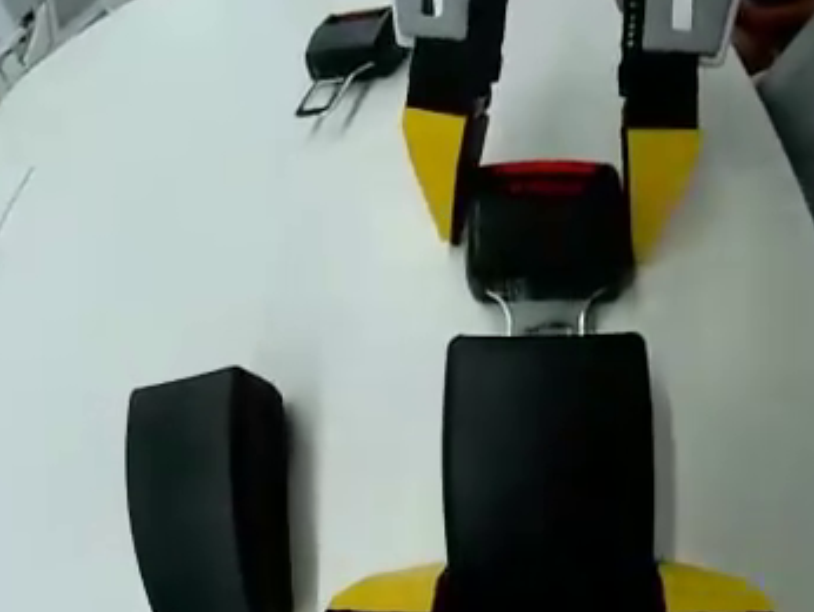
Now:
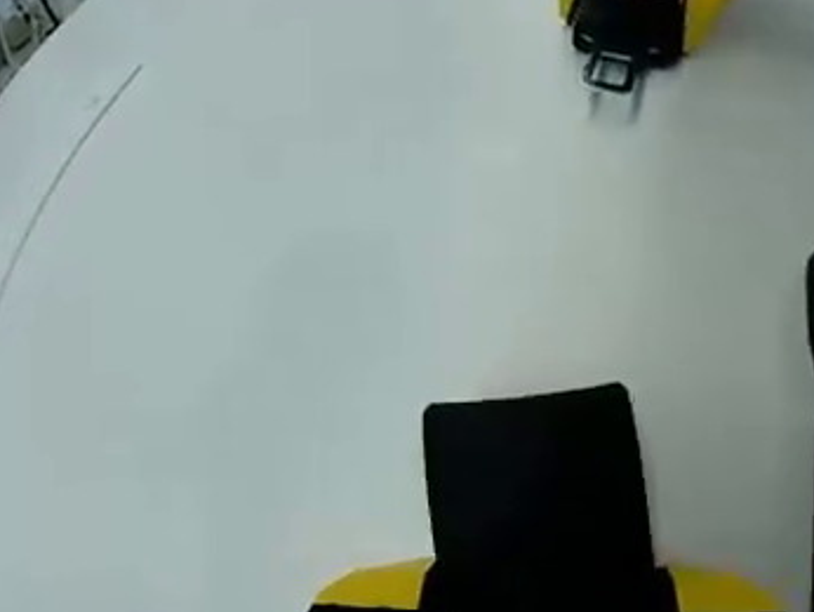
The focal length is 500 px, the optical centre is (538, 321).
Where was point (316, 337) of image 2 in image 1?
[111, 352]
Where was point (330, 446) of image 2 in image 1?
[114, 432]
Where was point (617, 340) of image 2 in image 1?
[296, 319]
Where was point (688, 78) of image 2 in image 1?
hidden
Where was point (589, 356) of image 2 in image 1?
[273, 336]
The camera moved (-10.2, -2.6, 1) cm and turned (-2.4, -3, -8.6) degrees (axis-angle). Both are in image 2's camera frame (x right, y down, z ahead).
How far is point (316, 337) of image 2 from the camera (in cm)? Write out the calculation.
In image 1: (111, 352)
Lens distortion: too large to triangulate
Estimated depth: about 15.8 cm
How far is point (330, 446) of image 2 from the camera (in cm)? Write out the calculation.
In image 1: (114, 432)
Lens distortion: too large to triangulate
Estimated depth: about 14.4 cm
